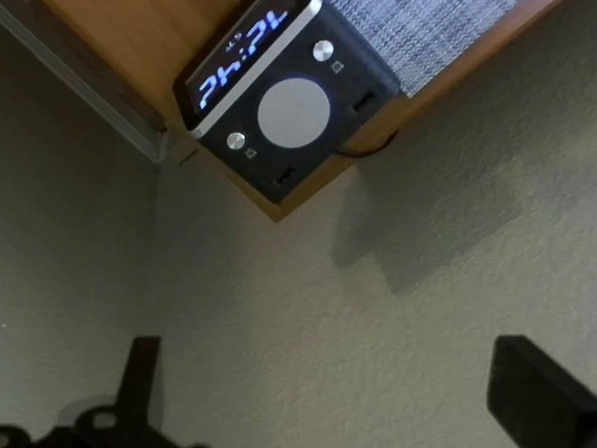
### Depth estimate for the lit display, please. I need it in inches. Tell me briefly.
About 13.5 inches.

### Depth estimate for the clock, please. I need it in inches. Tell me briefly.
About 13.0 inches.

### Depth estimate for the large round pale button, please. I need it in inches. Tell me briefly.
About 13.1 inches.

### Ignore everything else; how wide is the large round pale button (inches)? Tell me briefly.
I'd put it at 1.5 inches.

